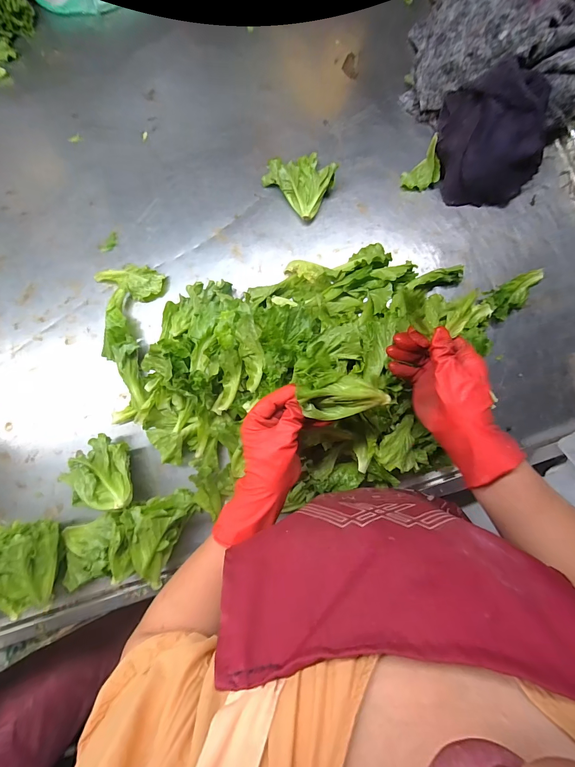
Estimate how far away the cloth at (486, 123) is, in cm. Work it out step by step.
Edges: (503, 59), (503, 207)
Real span ≈ 21.1 cm
Span in the image = 207 - 59 = 148 px
Focal length ≈ 320 px
Depth = focal length * real span / span in the image = 320 * 21.1 / 148 = 45.6 cm
